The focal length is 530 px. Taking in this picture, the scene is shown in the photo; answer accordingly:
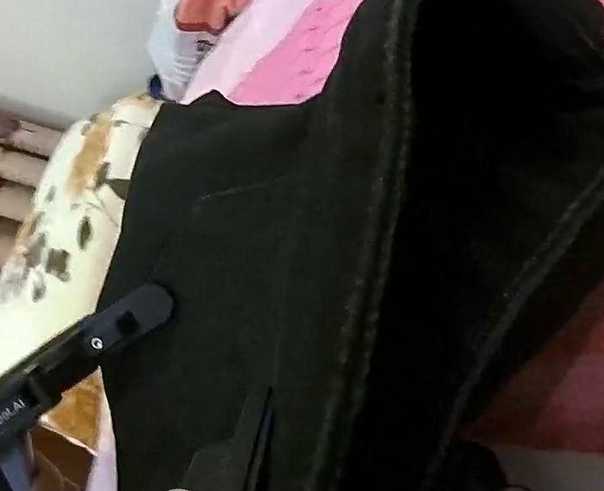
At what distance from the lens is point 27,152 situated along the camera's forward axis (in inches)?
46.97

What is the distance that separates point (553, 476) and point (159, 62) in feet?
2.498

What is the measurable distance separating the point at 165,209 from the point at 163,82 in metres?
0.584

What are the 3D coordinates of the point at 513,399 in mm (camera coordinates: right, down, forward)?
(65, 48, 149)

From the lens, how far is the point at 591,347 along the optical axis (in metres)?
0.130

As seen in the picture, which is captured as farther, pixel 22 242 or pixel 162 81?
pixel 22 242

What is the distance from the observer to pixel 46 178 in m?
1.009

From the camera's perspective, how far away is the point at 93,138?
89.3 centimetres

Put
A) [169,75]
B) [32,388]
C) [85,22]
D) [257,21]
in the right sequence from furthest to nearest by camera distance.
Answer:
1. [85,22]
2. [169,75]
3. [257,21]
4. [32,388]

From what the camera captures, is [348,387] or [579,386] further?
[579,386]

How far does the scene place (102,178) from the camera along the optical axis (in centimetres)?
82.1

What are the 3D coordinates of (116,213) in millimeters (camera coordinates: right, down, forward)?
(-299, -52, 813)

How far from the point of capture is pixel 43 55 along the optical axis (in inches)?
38.58

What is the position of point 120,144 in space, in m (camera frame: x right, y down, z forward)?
(-0.300, -0.167, 0.827)

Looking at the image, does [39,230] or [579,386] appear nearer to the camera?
[579,386]

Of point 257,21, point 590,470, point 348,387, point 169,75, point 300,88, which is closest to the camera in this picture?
point 348,387

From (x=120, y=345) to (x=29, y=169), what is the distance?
1141mm

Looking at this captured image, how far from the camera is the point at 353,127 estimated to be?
0.088 meters

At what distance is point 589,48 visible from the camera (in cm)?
9.2

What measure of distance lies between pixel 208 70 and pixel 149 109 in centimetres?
21.5

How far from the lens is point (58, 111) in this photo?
1.206 m

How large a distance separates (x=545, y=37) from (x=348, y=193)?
55 mm

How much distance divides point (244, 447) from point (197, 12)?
0.650 m
